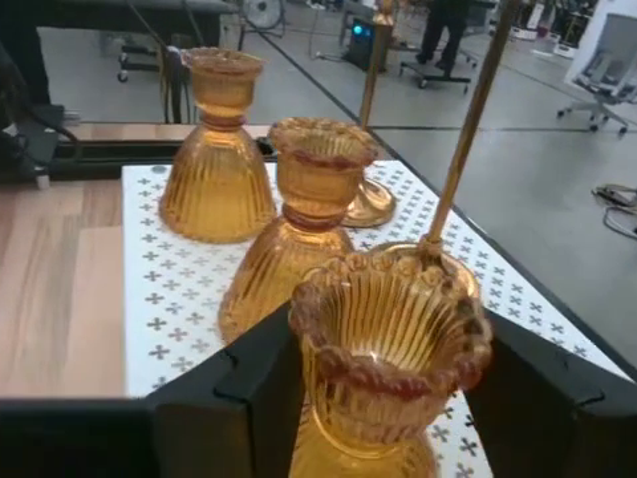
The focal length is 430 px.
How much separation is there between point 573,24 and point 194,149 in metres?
6.04

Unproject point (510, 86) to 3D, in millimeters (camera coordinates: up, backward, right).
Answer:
(1729, -4765, 2186)

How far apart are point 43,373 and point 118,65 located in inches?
144.61

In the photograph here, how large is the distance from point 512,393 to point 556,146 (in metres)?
4.01

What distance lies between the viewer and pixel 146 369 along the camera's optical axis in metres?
0.17

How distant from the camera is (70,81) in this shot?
299.5cm

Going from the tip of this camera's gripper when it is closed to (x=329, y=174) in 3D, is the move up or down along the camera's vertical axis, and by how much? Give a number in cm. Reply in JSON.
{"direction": "up", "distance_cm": 4.1}

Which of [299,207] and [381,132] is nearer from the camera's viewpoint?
[299,207]

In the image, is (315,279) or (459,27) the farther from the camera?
(459,27)

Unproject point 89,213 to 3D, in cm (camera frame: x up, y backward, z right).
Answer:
(2.8, -48.0, -24.8)

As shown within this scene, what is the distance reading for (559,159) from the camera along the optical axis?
3265 mm

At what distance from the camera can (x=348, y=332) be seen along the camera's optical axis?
3.91 inches

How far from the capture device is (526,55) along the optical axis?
203.04 inches

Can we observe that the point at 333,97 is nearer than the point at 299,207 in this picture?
No

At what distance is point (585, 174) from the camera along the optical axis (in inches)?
121.66

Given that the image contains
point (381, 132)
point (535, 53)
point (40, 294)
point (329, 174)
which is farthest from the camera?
point (535, 53)

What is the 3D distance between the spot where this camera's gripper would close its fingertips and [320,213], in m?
0.06

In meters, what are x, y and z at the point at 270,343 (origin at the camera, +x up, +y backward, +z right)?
(-0.019, -0.078, -0.009)

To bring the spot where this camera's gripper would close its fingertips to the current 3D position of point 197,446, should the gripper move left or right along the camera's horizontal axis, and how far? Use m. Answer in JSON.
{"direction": "left", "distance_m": 0.029}

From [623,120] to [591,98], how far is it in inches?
18.02

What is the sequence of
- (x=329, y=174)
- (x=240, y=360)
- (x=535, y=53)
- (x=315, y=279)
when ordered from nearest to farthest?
1. (x=240, y=360)
2. (x=315, y=279)
3. (x=329, y=174)
4. (x=535, y=53)

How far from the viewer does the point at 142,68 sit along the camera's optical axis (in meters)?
3.45

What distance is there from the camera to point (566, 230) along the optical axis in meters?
2.37

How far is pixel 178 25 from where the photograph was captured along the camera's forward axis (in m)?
0.85

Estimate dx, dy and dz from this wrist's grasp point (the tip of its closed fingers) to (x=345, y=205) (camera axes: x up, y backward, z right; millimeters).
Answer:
(32, -53, -6)

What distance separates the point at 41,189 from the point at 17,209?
4.5cm

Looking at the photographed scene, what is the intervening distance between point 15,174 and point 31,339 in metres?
0.24
